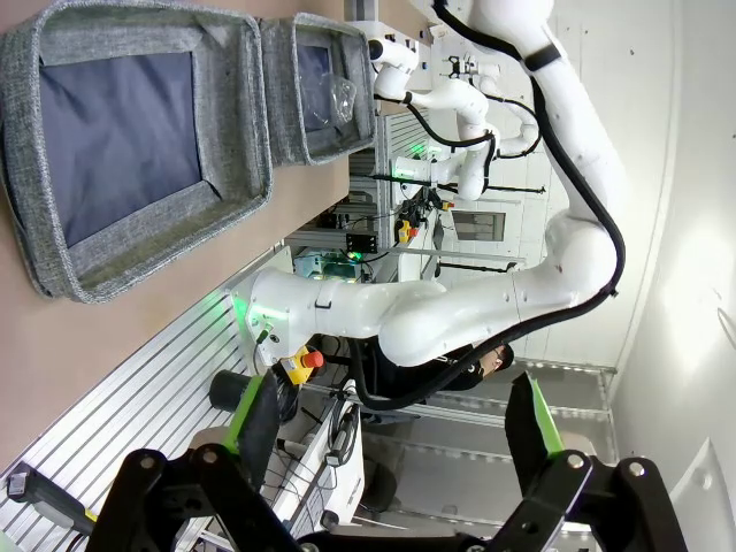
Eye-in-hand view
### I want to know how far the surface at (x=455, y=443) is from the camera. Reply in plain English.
The camera is separated from the surface at (x=455, y=443) by 3266mm.

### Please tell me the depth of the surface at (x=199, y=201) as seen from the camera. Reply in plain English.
The surface at (x=199, y=201) appears at a camera distance of 452mm.

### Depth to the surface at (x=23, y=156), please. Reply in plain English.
The distance between the lens and the surface at (x=23, y=156) is 200mm.

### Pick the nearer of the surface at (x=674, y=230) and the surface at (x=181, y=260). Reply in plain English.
Of the surface at (x=674, y=230) and the surface at (x=181, y=260), the one in front from the camera's view is the surface at (x=181, y=260).

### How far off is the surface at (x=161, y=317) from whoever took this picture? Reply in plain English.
Seen from the camera, the surface at (x=161, y=317) lies at a depth of 426mm.

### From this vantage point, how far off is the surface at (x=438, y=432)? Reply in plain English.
The surface at (x=438, y=432) sits 3386mm from the camera.

